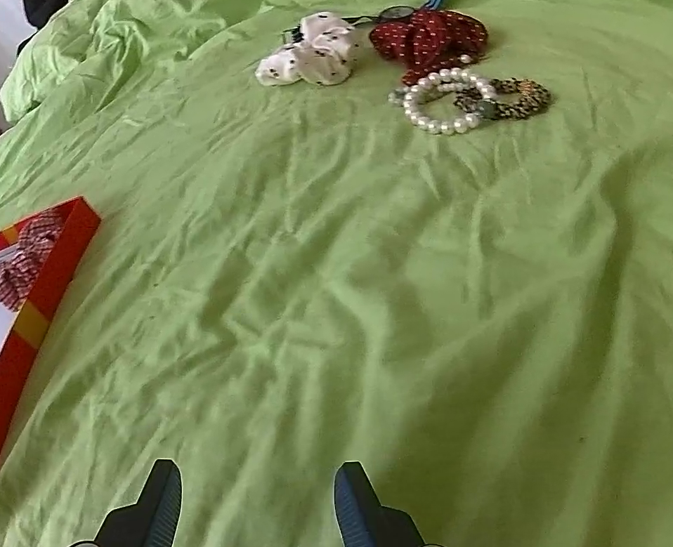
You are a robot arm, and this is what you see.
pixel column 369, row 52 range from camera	362 millimetres
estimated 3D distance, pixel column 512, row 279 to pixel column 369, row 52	281 millimetres
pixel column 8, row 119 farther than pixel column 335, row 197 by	407 millimetres
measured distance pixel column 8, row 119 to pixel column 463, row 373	929 millimetres
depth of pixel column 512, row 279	173 millimetres
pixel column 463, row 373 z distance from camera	149 millimetres
